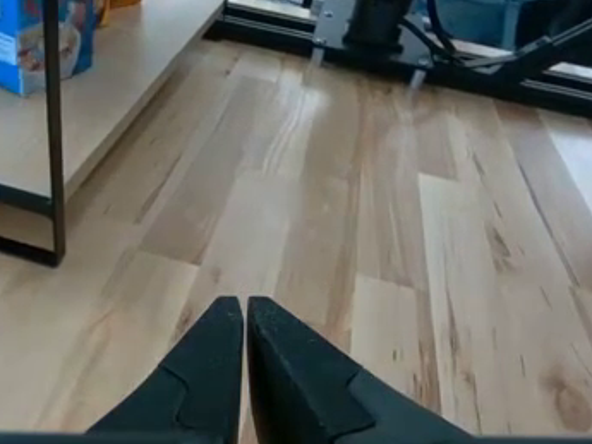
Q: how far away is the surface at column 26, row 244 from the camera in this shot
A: About 28.8 centimetres.
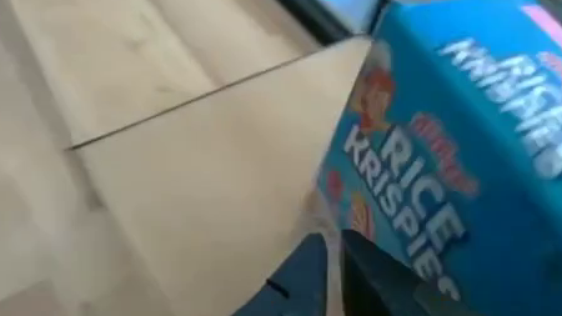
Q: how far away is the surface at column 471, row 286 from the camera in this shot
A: About 8.2 centimetres.
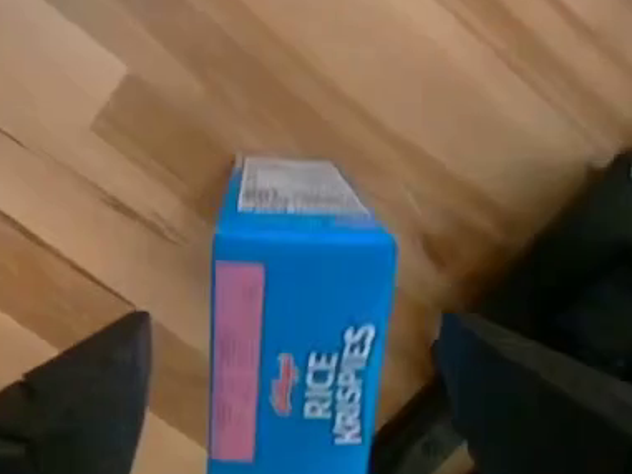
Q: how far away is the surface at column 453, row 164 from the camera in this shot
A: About 24.8 centimetres.
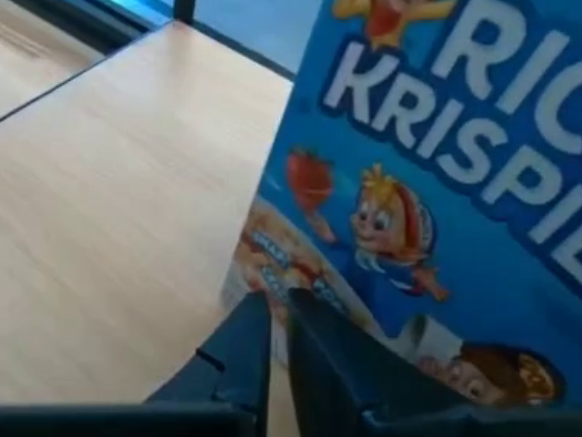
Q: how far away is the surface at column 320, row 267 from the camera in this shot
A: About 11.0 centimetres.
